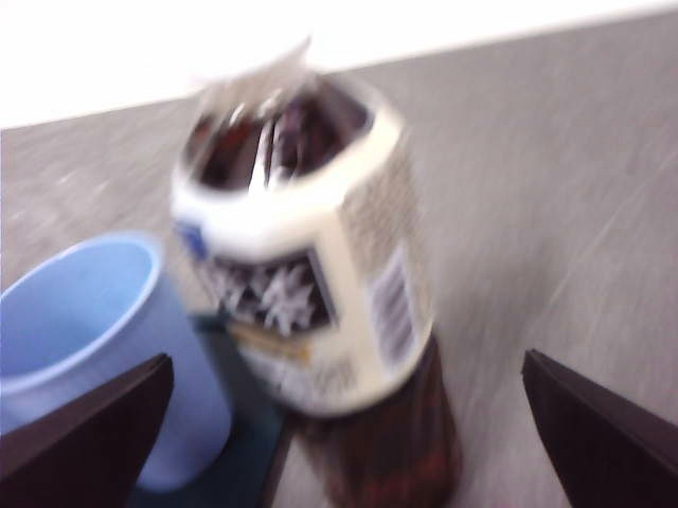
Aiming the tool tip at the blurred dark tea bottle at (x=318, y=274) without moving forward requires 8 mm to the left and 25 mm up.
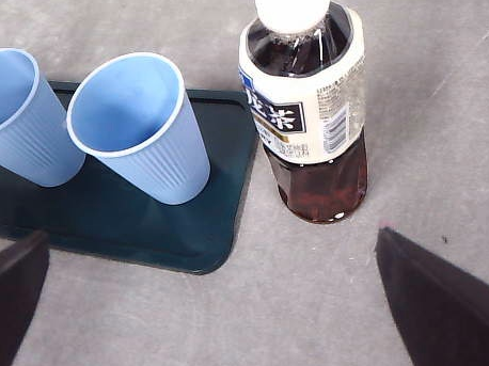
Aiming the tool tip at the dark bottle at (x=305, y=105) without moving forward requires 43 mm to the right and 2 mm up.
